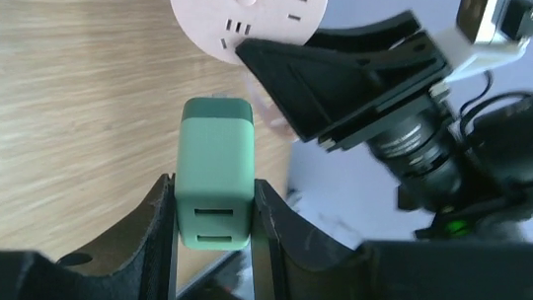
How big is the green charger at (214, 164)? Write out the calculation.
Actual size ~ 5.3 cm
Opposite edges: (214, 98), (214, 249)
Size in pixels = 249 - 98 = 151 px
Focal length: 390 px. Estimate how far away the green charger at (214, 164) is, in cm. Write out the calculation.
Distance = focal length * actual size / size in pixels = 390 * 5.3 / 151 = 13.7 cm
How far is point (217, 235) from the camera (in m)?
0.13
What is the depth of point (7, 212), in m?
0.28
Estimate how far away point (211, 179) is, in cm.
12.3
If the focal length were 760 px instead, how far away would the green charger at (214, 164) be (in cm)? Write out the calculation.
Distance = focal length * actual size / size in pixels = 760 * 5.3 / 151 = 26.7 cm
